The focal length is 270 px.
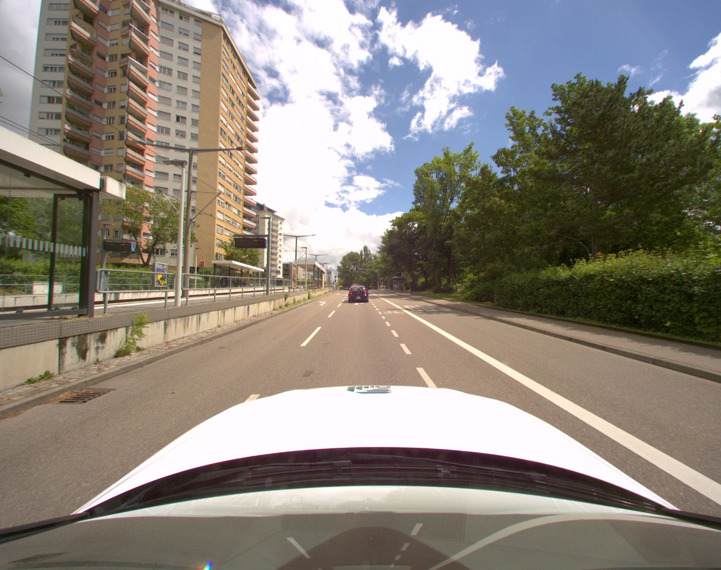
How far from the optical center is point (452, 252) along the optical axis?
35691 millimetres

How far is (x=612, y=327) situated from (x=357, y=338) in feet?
24.7

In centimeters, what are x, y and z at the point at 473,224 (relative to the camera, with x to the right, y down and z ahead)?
(670, -359, 1674)

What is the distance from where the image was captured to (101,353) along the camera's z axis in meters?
5.06

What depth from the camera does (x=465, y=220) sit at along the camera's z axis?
16916 millimetres

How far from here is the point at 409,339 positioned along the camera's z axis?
7.33m

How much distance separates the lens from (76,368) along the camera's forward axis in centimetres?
457

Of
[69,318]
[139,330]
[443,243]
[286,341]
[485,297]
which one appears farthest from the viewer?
[443,243]

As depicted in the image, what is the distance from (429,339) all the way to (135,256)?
5596 cm

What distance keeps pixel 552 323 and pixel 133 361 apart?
11.5 m

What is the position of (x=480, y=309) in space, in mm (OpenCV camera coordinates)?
(6037, 1377, 14186)

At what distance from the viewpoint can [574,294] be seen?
32.1ft

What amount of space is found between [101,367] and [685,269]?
1247 centimetres

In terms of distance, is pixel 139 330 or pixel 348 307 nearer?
pixel 139 330

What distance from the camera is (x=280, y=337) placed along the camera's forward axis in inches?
313

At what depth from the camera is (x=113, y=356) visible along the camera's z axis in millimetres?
5244

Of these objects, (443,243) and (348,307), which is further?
(443,243)

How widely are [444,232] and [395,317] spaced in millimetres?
27915

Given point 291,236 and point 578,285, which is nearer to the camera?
point 578,285

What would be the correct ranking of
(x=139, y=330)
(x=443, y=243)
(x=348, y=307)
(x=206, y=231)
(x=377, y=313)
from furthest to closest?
(x=206, y=231) > (x=443, y=243) > (x=348, y=307) > (x=377, y=313) > (x=139, y=330)

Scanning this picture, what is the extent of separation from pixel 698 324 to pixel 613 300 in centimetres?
203

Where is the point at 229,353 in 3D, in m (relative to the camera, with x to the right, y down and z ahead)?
(-3.04, 1.55, 6.04)

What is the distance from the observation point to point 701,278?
21.0 feet
